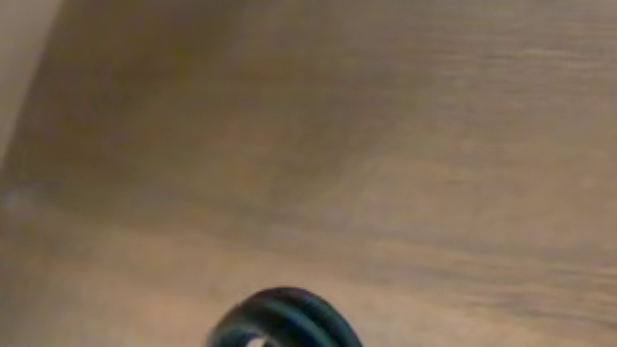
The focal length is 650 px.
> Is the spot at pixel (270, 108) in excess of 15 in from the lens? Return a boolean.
True
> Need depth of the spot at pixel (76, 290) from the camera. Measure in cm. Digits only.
66.3
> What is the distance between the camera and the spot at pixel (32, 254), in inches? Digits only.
28.5
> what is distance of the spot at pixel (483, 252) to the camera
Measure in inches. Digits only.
17.0
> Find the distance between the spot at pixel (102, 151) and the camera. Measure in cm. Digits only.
71.3
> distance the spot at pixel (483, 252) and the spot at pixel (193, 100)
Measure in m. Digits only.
0.348
